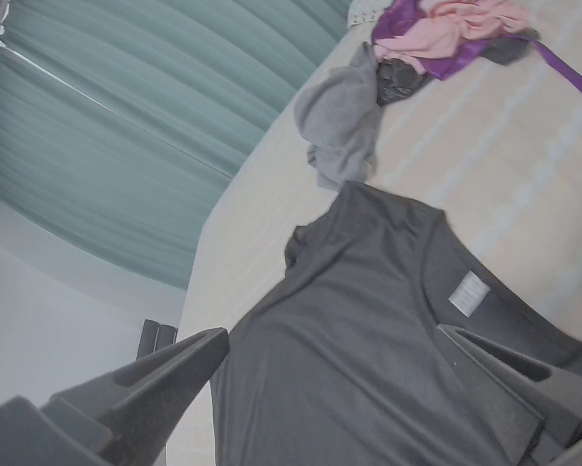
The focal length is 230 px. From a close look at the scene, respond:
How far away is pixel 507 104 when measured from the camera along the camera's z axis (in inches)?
6.24

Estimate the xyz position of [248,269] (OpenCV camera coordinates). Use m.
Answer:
(-0.106, 0.091, 0.565)

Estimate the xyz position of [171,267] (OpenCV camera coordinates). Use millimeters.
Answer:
(-1294, 373, 2334)

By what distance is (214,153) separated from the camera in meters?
1.562

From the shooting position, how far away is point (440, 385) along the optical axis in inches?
5.53

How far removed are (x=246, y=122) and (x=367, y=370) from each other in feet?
5.154

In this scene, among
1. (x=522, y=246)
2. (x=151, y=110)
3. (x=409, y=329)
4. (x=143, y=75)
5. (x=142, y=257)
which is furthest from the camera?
(x=142, y=257)

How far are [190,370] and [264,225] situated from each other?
523mm

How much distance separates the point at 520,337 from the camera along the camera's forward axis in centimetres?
10.4

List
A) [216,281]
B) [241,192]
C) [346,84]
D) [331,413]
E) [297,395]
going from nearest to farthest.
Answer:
1. [331,413]
2. [297,395]
3. [346,84]
4. [216,281]
5. [241,192]

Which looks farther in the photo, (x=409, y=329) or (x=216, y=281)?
(x=216, y=281)

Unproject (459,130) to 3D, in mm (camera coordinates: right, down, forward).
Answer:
(201, -124, 211)

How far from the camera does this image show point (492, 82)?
18.0cm

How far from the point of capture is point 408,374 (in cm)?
16.7

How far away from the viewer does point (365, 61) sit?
34.6cm

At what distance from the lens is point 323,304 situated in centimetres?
29.1

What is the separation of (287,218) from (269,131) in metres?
0.811

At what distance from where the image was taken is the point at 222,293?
667mm

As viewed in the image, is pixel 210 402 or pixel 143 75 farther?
pixel 143 75

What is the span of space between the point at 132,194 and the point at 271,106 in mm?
1346

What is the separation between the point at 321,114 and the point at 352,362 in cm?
35.4

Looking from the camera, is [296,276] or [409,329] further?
[296,276]

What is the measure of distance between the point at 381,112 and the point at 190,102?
4.629 feet
